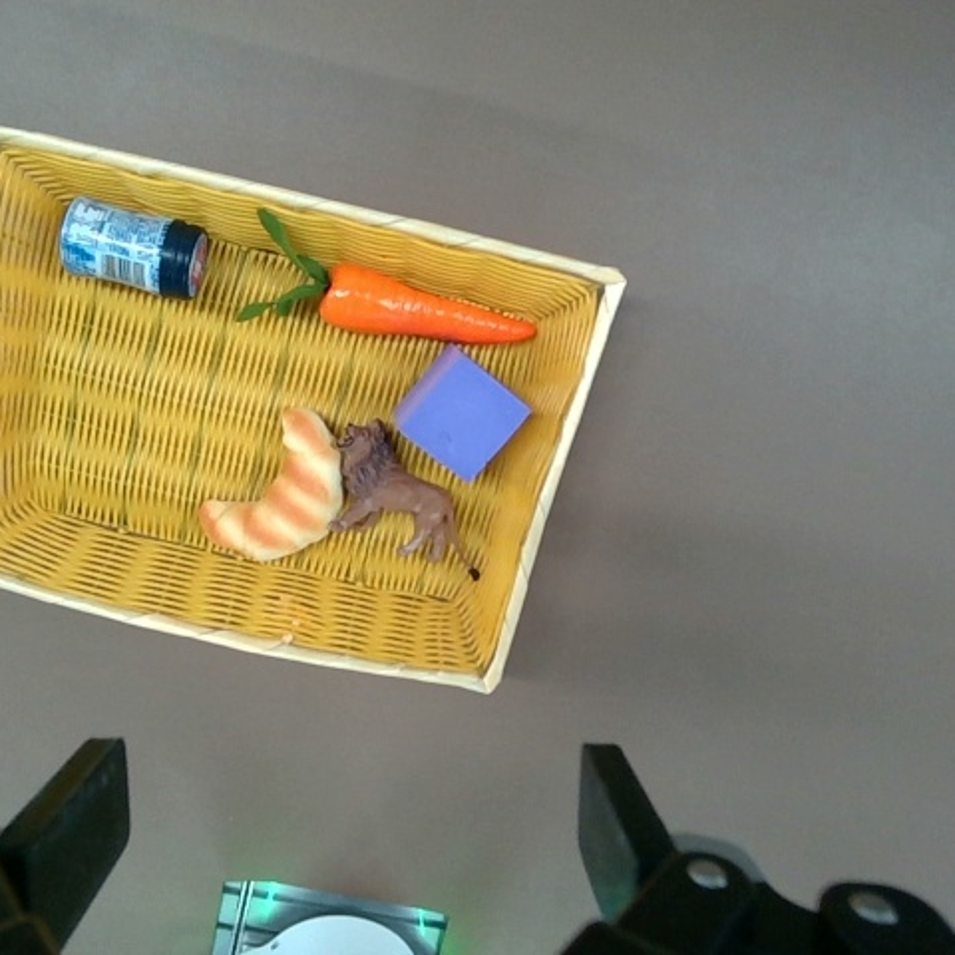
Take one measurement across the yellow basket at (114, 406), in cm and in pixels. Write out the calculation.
True span ≈ 28.8 cm
Opposite edges: (195, 638), (300, 195)
Span in the image = √((300 − 195)² + (638 − 195)²) = 455 px
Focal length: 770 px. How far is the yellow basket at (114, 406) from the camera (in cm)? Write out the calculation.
Distance from the camera = focal length × true span / span in the image = 770 × 28.8 / 455 = 48.7 cm
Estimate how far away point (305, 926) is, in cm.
64.8
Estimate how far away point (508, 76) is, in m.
0.491
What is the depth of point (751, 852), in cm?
64.1
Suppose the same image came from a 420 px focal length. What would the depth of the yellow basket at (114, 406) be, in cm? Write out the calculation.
Distance from the camera = focal length × true span / span in the image = 420 × 28.8 / 455 = 26.6 cm
